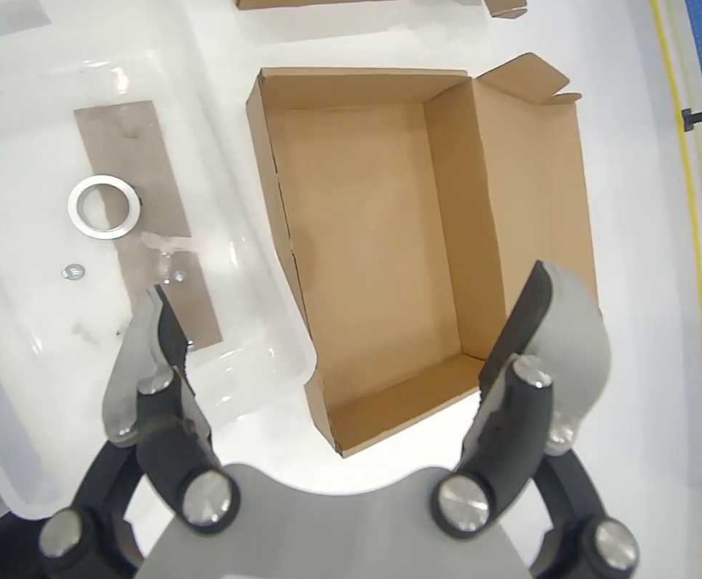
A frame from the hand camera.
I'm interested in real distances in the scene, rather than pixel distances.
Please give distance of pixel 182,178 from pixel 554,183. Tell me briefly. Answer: Best guess: 45.4 cm.
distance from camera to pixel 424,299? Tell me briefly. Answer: Pixel 424,299 sits about 41.0 cm away.
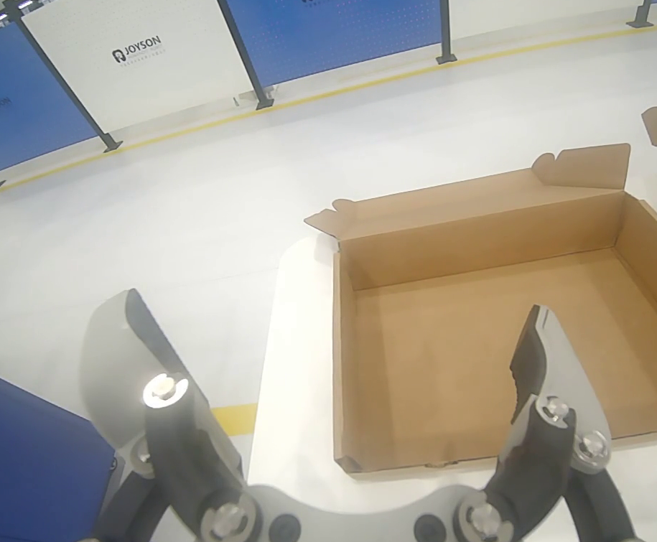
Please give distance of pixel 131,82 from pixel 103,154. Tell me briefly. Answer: Best guess: 76.3 cm.
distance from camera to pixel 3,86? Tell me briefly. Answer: Pixel 3,86 sits about 307.8 cm away.
